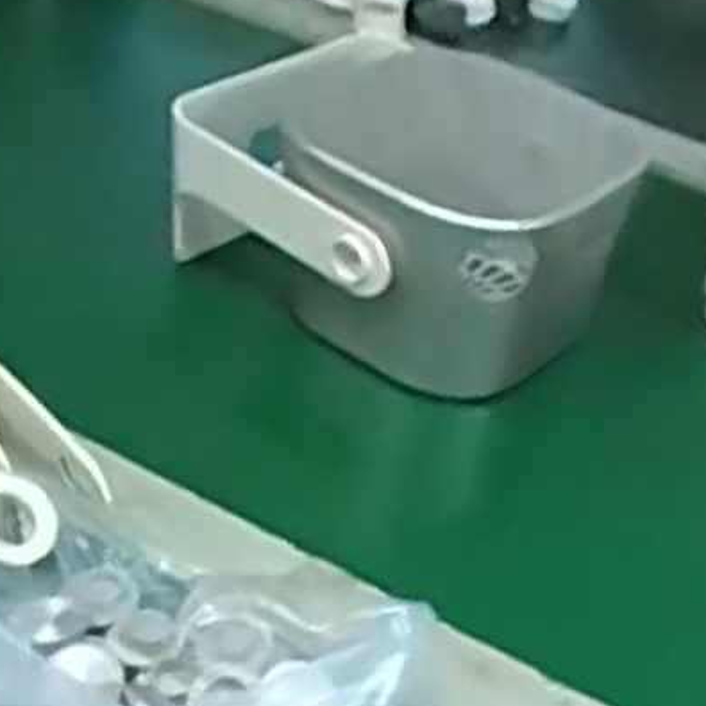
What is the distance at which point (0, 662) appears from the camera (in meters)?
0.39

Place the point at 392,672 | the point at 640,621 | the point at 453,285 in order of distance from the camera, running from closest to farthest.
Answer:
the point at 392,672 < the point at 453,285 < the point at 640,621

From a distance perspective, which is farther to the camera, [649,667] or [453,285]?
[649,667]

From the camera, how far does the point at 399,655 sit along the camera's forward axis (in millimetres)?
365

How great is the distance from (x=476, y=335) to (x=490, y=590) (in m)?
0.16

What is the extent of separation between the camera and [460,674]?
0.46m

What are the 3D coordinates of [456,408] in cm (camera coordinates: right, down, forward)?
(4.8, 2.6, 62.1)

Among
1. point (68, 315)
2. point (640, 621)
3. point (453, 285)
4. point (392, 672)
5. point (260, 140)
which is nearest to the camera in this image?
point (392, 672)

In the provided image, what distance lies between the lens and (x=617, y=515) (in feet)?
2.22

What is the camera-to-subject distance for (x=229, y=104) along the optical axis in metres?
0.64

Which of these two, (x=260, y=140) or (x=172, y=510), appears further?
(x=260, y=140)

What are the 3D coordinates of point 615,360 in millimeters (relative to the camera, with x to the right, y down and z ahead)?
(127, 3, 643)

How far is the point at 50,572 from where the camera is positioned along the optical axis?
1.525 ft

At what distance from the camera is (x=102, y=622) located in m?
0.46

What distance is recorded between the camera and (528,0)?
912 mm

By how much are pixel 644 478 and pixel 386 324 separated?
0.17 meters

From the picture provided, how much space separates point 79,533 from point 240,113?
25.1 cm

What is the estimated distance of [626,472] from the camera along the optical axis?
0.67m

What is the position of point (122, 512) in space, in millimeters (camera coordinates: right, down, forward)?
(-84, 58, 493)

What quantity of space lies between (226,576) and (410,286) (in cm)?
16.2

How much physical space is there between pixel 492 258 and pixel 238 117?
144 mm

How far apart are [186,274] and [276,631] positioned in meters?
0.28

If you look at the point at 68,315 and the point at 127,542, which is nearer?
the point at 127,542
